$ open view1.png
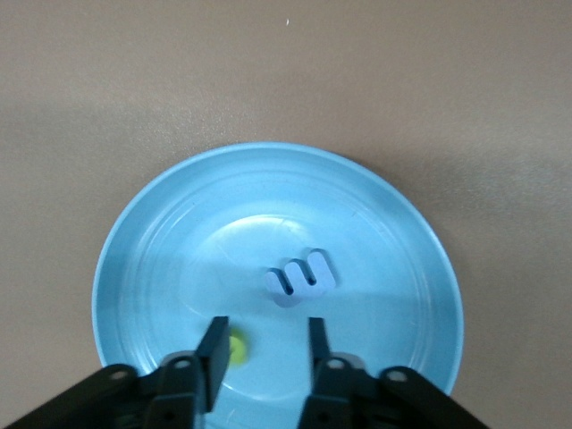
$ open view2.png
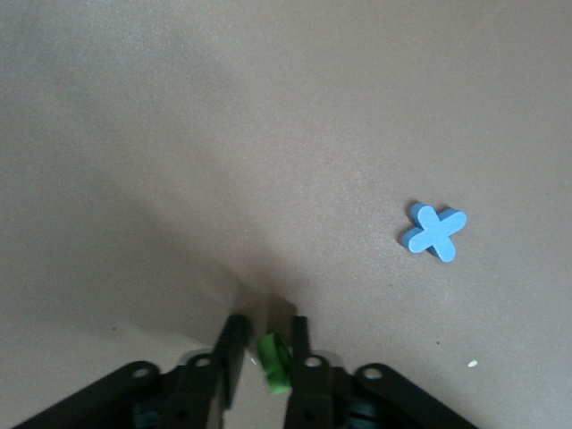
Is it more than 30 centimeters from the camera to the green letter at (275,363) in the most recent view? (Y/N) N
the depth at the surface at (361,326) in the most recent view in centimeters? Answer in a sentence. The distance between the lens and the surface at (361,326) in the most recent view is 16.6 centimeters.
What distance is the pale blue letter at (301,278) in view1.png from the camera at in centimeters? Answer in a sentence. The pale blue letter at (301,278) in view1.png sits 19.2 centimeters from the camera.
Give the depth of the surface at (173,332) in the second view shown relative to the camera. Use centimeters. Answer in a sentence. Seen from the camera, the surface at (173,332) in the second view shown lies at a depth of 15.2 centimeters.
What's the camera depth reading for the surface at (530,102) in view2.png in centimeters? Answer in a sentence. From where the picture was taken, the surface at (530,102) in view2.png is about 15.7 centimeters away.
